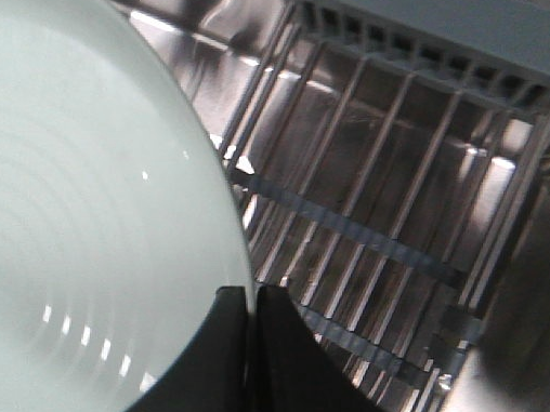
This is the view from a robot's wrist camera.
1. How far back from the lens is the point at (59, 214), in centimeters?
14.9 centimeters
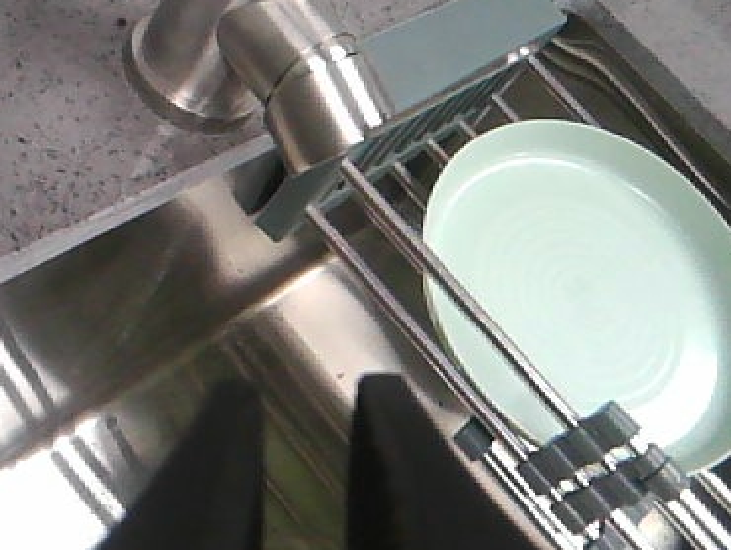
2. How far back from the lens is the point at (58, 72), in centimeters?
32.4 centimeters
